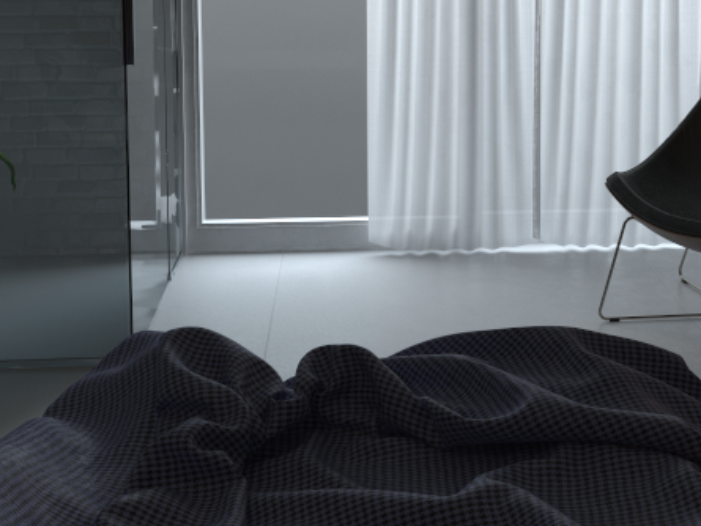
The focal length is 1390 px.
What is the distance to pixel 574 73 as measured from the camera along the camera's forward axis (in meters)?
4.94

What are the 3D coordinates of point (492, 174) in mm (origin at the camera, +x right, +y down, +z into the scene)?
(511, -319, 5030)

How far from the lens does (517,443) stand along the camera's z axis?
192 centimetres

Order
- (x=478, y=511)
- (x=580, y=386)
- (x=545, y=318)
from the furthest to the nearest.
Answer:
(x=545, y=318) > (x=580, y=386) > (x=478, y=511)

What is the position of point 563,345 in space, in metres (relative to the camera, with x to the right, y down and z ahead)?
(0.31, 0.12, 2.06)

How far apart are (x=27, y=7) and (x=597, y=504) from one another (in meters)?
2.54

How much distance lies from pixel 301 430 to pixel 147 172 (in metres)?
2.33

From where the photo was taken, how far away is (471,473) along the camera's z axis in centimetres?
187

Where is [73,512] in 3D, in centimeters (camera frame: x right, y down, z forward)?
(-33, 29, 178)

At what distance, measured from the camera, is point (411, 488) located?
1.86 m

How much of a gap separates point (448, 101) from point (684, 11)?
0.93 metres

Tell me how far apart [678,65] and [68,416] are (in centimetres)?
334

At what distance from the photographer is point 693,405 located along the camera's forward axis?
2.00 meters

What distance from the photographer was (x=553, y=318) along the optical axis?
14.2 feet

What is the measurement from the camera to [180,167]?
16.6ft

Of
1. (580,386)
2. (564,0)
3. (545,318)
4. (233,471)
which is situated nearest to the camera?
(233,471)

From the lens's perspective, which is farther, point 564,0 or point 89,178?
point 564,0

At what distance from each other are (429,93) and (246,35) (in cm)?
70

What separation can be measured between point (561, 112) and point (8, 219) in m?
2.05

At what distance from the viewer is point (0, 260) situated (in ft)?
13.0

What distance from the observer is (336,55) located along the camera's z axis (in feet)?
16.6

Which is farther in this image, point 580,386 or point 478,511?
point 580,386

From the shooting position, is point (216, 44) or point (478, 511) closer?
point (478, 511)
